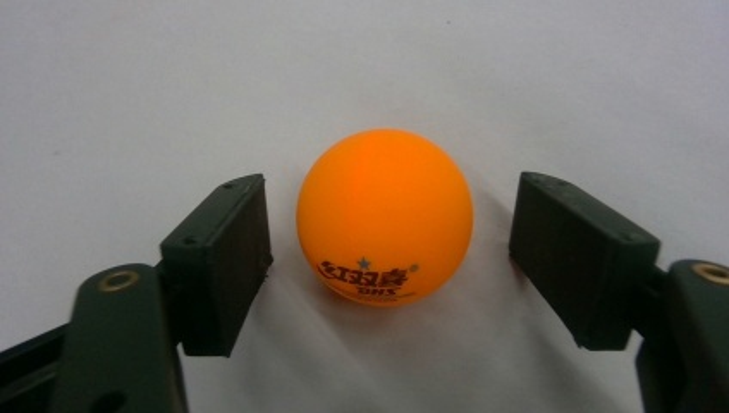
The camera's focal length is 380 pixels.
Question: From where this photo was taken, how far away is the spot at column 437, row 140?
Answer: About 4.6in.

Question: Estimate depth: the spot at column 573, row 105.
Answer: The spot at column 573, row 105 sits about 4.6in away.

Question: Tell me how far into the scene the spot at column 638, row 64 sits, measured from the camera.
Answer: Depth: 4.8in.

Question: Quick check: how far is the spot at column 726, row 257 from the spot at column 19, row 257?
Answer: Close to 7.7in.

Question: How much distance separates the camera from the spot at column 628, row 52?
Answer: About 4.9in from the camera.

